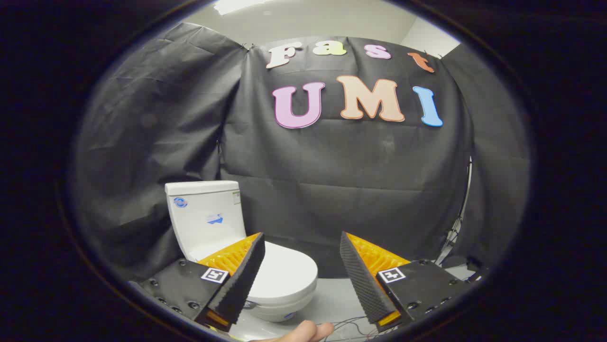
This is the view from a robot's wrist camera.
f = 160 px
### From this vantage point, how far off is the white toilet seen at (215,231)?
20.9 inches.

### From where this photo was taken, how far away is pixel (342,151)?
27.7 inches.

### Depth-wise, which is further back, pixel (195,157) or pixel (220,132)?
Pixel (220,132).

### What's the range from the camera to pixel (315,161)?
29.2 inches.

### What depth would a depth sensor at the camera report for pixel (411,202)?
24.3 inches.

